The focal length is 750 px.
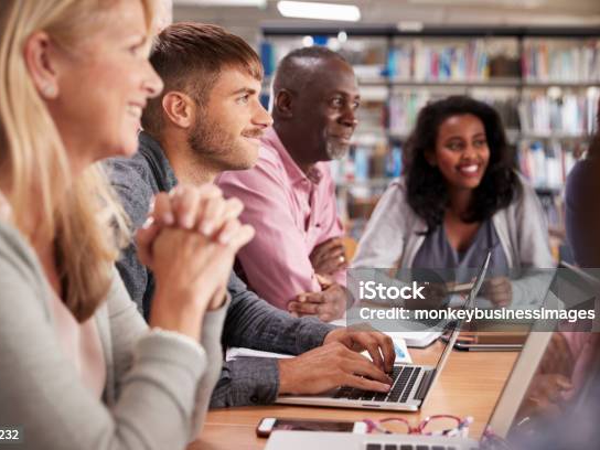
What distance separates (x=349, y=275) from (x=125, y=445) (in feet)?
5.79

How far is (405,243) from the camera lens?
277 centimetres

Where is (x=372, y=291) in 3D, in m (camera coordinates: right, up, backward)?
(0.21, -0.20, -2.20)

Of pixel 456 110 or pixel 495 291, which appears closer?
pixel 495 291

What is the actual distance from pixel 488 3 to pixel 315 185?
4.28 meters

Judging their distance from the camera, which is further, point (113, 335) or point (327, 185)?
point (327, 185)

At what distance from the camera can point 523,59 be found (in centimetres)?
624

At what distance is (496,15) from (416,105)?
1.20 metres

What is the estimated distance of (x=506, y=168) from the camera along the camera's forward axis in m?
2.82

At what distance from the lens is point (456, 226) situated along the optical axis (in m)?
2.77

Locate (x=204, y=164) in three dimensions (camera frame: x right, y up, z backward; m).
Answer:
(-0.21, 0.13, -1.67)

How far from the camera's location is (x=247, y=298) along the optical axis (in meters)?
1.70

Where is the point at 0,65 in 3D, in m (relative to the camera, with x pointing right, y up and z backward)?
(-0.31, 0.16, -0.76)

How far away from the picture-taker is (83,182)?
948mm

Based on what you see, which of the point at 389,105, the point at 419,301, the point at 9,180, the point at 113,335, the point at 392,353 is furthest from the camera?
the point at 389,105

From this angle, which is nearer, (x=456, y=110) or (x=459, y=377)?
(x=459, y=377)

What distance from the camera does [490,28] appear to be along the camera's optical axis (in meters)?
6.32

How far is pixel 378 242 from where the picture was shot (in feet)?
8.86

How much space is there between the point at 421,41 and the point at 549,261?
419 centimetres

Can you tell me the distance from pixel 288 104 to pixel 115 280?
166 centimetres

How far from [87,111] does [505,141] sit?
2.27 m

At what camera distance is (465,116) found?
2831 millimetres

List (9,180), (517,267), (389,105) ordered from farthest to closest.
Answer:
(389,105) > (517,267) > (9,180)
